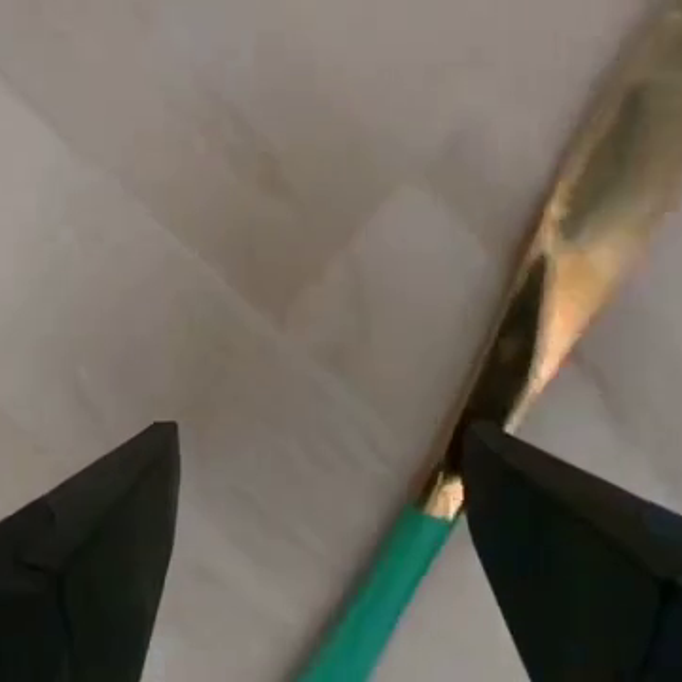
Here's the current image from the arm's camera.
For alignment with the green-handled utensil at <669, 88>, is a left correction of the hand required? no
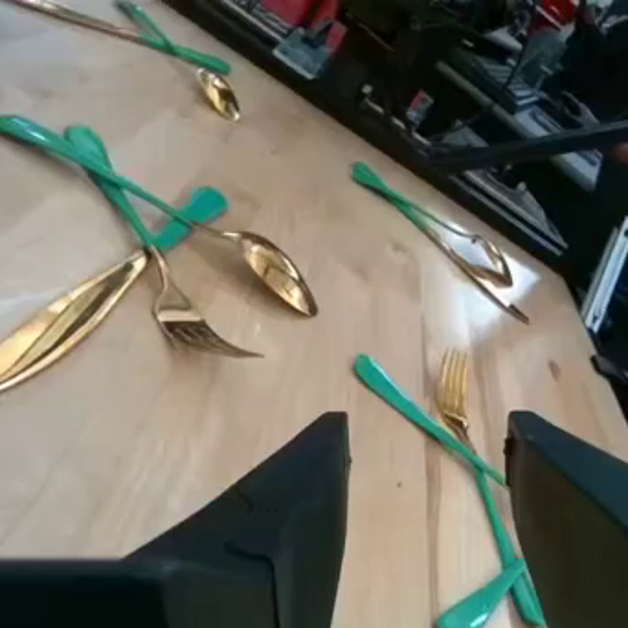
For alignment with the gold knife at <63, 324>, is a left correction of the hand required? yes
